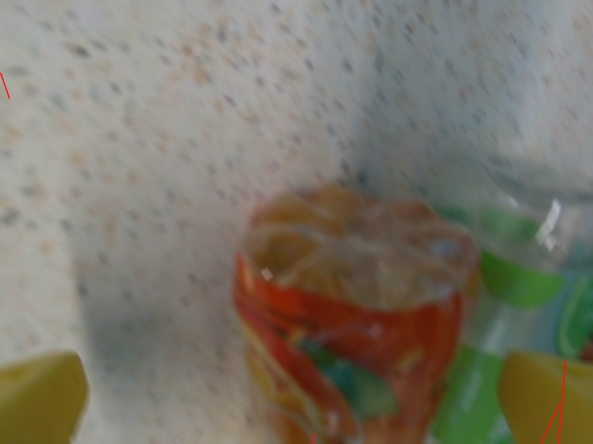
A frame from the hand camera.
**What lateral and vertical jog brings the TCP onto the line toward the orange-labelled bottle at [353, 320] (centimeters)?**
Approximately 1.3 cm right and 1.5 cm up.

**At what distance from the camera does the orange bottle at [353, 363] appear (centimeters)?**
Close to 8.9 cm.

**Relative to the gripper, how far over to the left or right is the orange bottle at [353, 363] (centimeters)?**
Close to 1.3 cm right.

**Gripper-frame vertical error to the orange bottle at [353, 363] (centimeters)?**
It's 0.5 cm up.

